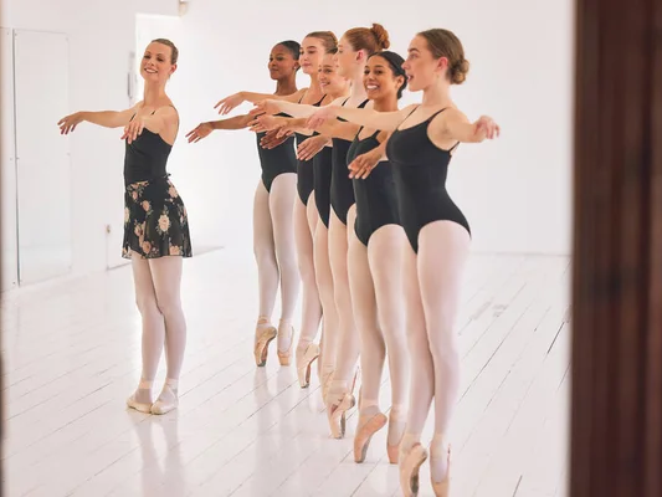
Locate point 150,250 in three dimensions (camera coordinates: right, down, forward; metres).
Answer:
(-0.76, 0.01, 9.77)

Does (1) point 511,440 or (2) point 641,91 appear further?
(1) point 511,440

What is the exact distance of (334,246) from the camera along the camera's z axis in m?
9.54

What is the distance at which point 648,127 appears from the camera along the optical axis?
260 centimetres

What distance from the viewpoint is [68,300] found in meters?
16.5

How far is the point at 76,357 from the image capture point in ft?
41.6

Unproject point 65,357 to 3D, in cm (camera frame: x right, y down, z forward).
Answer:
(-146, 60, 1267)

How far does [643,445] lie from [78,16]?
16.0 m

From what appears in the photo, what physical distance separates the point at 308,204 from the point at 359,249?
238 cm

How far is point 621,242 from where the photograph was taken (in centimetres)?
262

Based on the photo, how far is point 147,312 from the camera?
32.9 feet

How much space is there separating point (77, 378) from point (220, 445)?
249cm

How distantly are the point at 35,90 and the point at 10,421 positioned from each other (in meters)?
7.66

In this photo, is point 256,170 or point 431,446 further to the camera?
point 256,170

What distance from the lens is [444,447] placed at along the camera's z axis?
7.50 metres

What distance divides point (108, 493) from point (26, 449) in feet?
4.00

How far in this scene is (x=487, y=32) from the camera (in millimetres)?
21668

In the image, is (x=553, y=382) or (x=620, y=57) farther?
(x=553, y=382)

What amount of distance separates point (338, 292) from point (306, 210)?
67.2 inches

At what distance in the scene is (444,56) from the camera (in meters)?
7.49

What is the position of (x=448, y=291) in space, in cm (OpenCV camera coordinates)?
(37, 13, 721)

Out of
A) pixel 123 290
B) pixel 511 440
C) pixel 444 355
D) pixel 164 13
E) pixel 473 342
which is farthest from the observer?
pixel 164 13

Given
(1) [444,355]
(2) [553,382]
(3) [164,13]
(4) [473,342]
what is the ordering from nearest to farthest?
(1) [444,355] → (2) [553,382] → (4) [473,342] → (3) [164,13]
